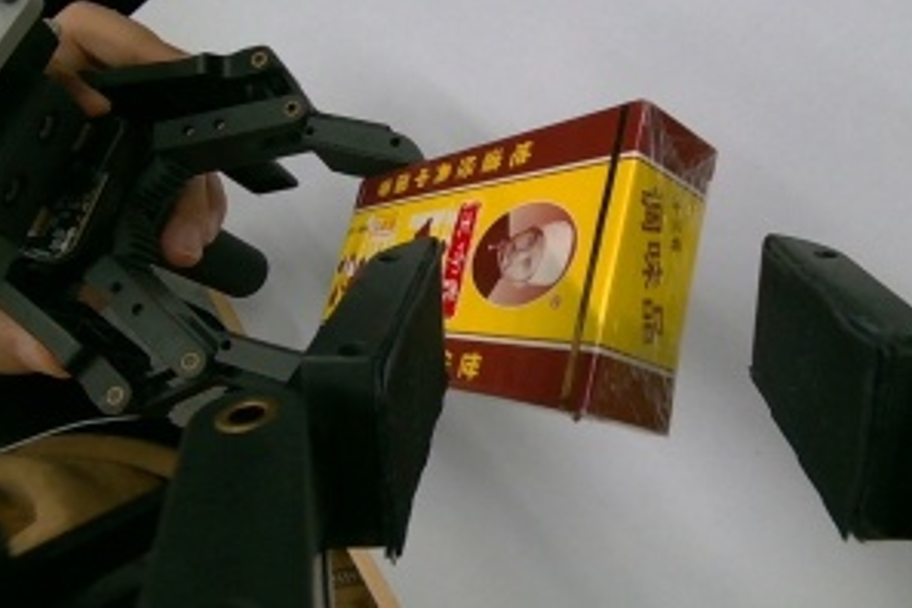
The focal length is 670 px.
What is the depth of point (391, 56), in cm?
37.1
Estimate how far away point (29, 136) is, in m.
0.180
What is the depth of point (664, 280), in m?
0.131
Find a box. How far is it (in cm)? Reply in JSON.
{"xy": [563, 207], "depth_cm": 13.7}
